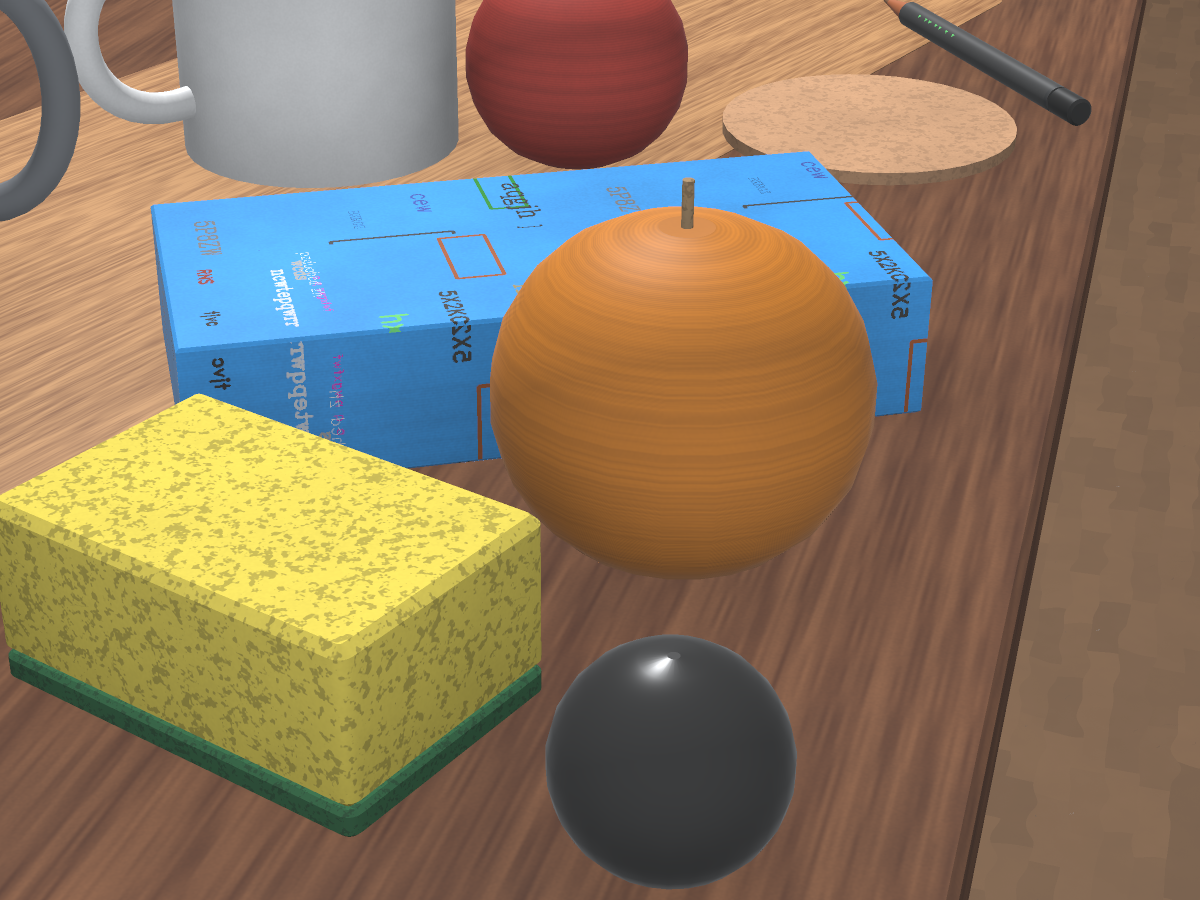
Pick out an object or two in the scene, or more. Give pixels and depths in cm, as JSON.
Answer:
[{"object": "ball", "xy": [671, 761], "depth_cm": 33.9}, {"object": "sponge", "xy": [273, 606], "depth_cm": 36.7}]

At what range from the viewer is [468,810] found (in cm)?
38.2

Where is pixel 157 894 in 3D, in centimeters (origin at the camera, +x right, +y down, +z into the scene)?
(-7.6, 7.6, 36.1)

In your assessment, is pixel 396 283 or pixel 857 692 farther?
pixel 396 283

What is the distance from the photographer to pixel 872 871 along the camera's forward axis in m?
0.37

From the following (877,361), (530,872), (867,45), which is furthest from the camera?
(867,45)

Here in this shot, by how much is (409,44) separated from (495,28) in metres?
0.03

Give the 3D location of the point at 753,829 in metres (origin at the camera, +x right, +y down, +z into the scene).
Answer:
(0.025, 0.062, 0.346)

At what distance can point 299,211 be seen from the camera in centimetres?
53.7

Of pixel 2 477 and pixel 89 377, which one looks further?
pixel 89 377

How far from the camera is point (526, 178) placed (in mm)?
559

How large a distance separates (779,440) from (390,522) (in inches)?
3.07

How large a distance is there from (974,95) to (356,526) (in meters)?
0.40

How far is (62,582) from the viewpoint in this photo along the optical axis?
39.4 cm

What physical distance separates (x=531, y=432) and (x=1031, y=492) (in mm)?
131

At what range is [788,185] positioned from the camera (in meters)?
0.56

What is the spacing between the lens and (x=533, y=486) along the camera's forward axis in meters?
0.43

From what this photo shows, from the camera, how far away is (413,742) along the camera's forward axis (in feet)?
1.25
